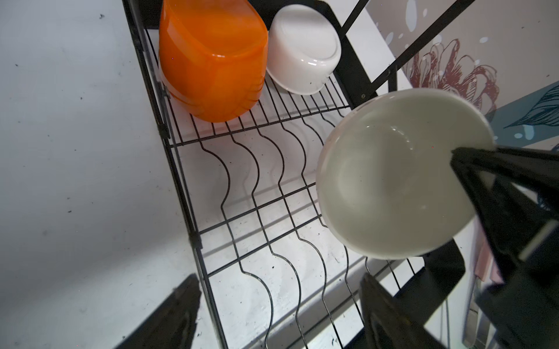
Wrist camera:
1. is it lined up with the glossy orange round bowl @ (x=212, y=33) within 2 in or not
No
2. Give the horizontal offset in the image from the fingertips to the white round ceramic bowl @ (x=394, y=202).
Right by 4.1 in
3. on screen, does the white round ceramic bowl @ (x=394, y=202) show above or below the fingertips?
Above
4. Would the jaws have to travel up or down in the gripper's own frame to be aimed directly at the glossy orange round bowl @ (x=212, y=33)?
Up
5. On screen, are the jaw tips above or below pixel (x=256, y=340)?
Above
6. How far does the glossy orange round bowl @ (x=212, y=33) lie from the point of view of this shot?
6.7 in
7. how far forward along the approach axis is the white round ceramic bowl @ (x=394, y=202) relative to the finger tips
3.1 in
